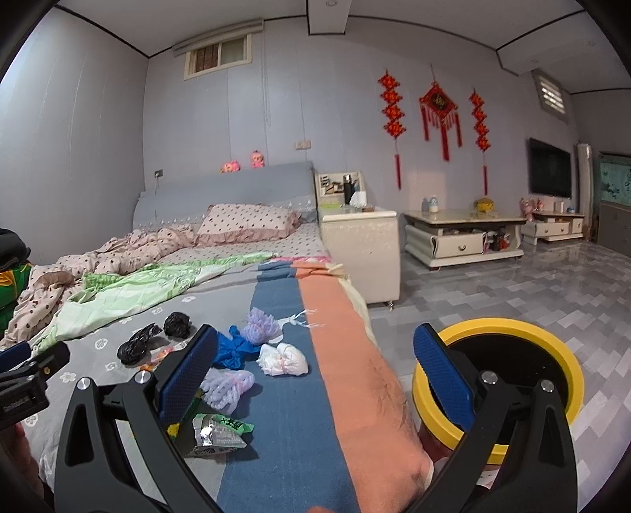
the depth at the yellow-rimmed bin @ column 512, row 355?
Its depth is about 30 cm.

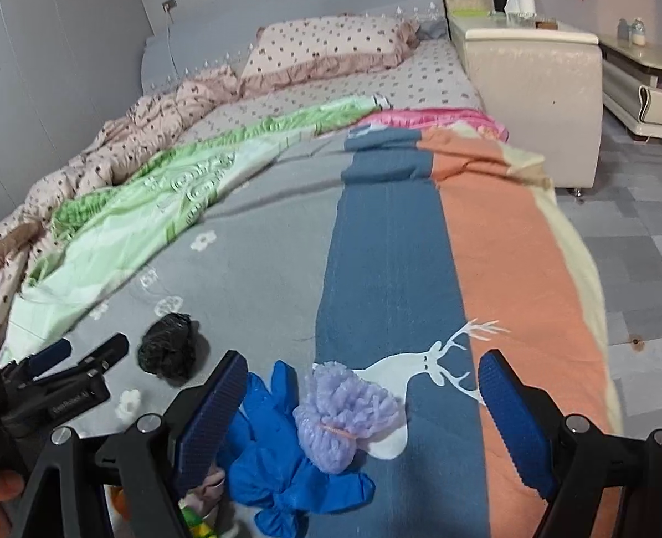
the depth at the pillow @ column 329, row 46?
Its depth is about 121 cm.

